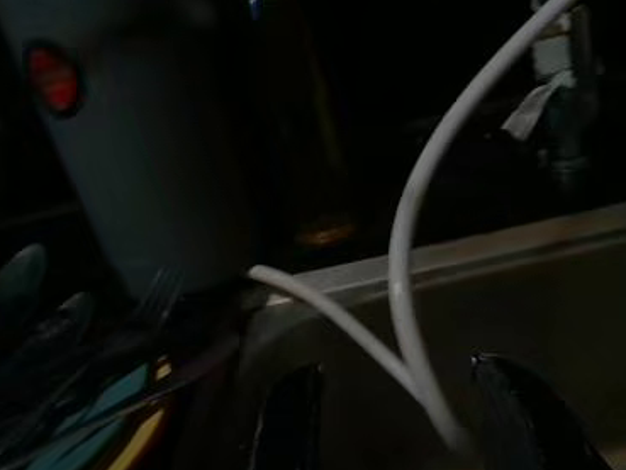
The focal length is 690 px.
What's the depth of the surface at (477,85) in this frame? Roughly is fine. Roughly 15 inches.
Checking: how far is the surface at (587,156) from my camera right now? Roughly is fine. Roughly 20 inches.
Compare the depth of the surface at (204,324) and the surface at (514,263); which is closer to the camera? The surface at (204,324).
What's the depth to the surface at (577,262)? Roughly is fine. Roughly 19 inches.
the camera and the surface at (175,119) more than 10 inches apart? Yep.
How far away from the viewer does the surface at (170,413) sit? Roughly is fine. Roughly 13 inches.
